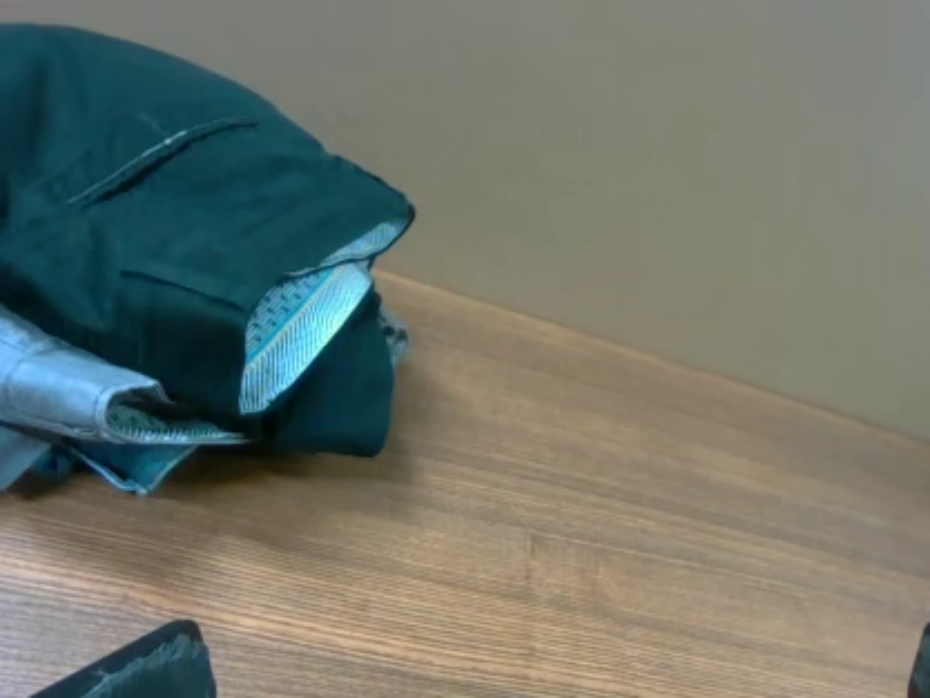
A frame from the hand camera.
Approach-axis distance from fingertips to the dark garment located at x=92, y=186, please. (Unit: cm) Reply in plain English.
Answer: Along the gripper's pointing direction, the dark garment located at x=92, y=186 lies ahead of the fingertips by 24.2cm.
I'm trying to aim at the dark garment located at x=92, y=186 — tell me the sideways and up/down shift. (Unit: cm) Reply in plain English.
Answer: In the plane at right angles to the fingers, the tool must move to align with the dark garment located at x=92, y=186 by 20.2cm left and 2.1cm up.
